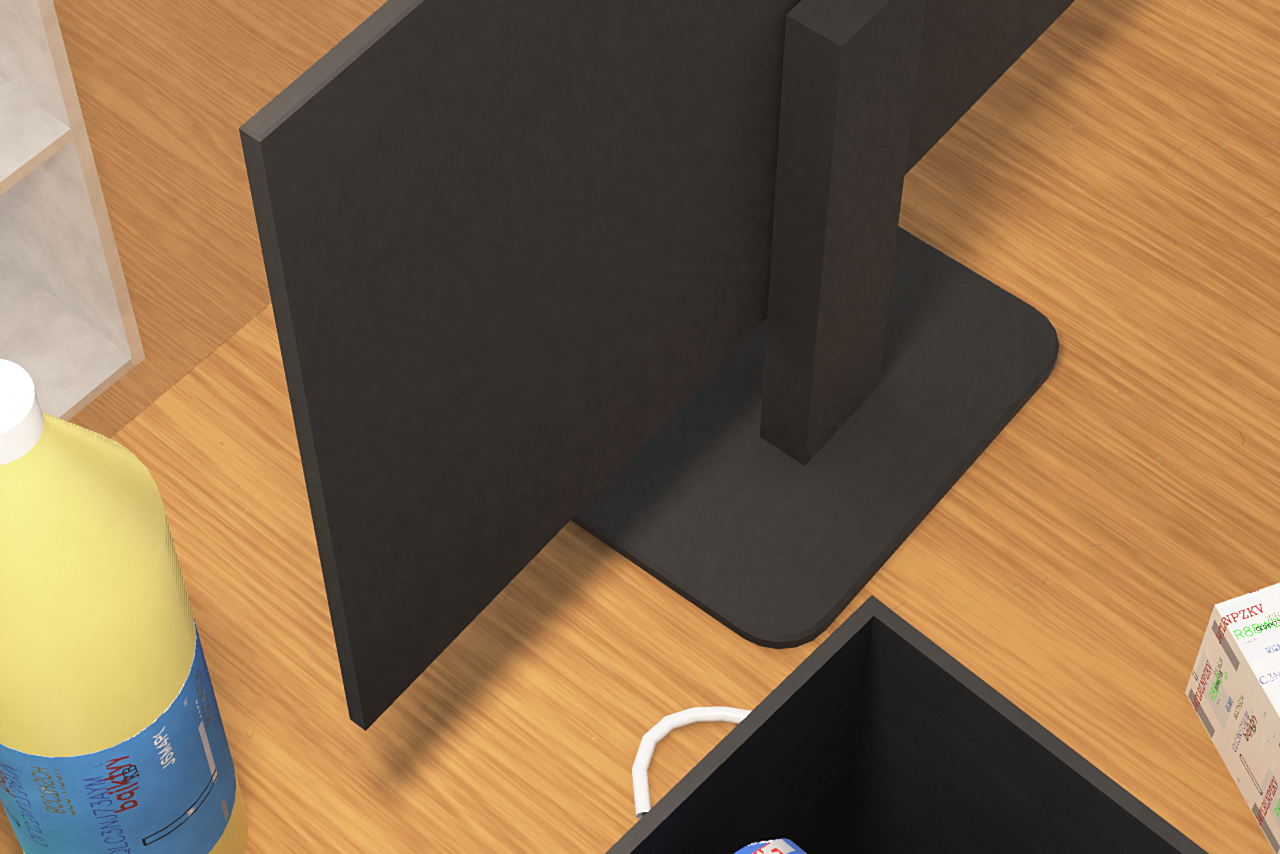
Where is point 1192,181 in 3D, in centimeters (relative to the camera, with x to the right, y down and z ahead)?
(26.5, -11.8, 129.1)

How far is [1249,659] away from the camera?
41.64 inches

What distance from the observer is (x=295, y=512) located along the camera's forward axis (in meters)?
1.184

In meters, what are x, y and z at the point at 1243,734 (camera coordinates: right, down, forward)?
(0.243, 0.124, 1.084)

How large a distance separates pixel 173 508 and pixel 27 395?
35.0cm

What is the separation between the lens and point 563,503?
3.459 feet

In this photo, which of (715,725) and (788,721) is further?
(715,725)

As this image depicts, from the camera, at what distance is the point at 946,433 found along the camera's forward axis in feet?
3.923

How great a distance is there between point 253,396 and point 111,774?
29.5cm

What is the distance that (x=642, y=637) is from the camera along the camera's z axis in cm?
114.8

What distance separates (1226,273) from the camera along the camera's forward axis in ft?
4.131

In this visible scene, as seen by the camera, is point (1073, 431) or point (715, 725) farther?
point (1073, 431)

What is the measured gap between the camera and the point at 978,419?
1.200m

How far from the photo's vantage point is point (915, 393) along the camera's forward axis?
1208mm

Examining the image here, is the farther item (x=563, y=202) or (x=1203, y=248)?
(x=1203, y=248)

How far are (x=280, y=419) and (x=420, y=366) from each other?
1.102 feet

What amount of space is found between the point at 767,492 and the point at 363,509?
305mm
